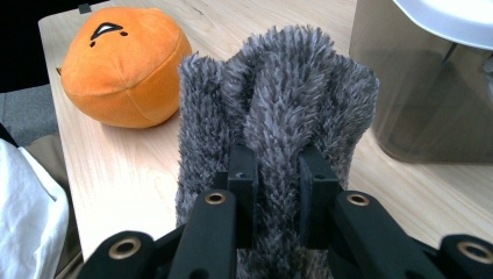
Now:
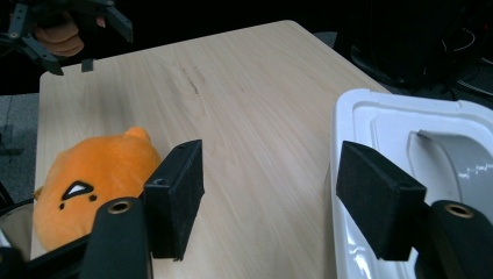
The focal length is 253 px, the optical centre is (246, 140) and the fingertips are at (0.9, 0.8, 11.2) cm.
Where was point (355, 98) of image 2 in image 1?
out of view
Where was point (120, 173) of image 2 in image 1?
[147, 21]
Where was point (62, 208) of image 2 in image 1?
[93, 45]
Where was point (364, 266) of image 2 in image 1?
out of view
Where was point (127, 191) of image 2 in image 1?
[156, 32]
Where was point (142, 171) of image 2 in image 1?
[168, 24]
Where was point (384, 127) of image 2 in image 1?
out of view
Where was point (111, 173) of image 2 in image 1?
[138, 20]
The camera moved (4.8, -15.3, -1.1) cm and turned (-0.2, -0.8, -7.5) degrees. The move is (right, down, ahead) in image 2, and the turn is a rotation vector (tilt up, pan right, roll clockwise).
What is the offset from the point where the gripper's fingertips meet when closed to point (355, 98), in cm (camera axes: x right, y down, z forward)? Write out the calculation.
Match in image 1: out of view, so can't triangulate
Depth ≈ 26.4 cm
Right of the camera = (x − centre x) × depth / focal length = (355 − 246) × 26.4 / 253 = 11.4 cm
Down from the camera = (y − centre y) × depth / focal length = (98 − 140) × 26.4 / 253 = -4.4 cm
Offset = (right, down, depth) − fingertips = (11.4, -4.4, 26.4) − (0.9, 0.8, 11.2) = (10.5, -5.2, 15.2) cm
Between the fingers? no
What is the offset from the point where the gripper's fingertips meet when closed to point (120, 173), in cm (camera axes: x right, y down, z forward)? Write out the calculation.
Match in image 1: (147, 21)
Lens distortion: small
Without the rotation = (147, 21) rotated by (0.2, 0.8, 7.5) degrees = (167, 9)
Parallax in y = 9 − 173 = -164 px
Pixels from centre = 9 − 140 = -131 px
Depth = (focal length × move down − pixels from centre × move ahead) / parallax = (253 × (-15.3) − (-131) × (-1.1)) / (-164) = (-3870.9 − 144.1) / (-164) = -4015 / (-164) = 24.5 cm
Right of the camera = (x − centre x) × depth / focal length = (120 − 246) × 24.5 / 253 = -12.2 cm
Down from the camera = (y − centre y) × depth / focal length = (173 − 140) × 24.5 / 253 = 3.2 cm
Offset = (right, down, depth) − fingertips = (-12.2, 3.2, 24.5) − (0.9, 0.8, 11.2) = (-13.1, 2.4, 13.3) cm
Between the fingers? no
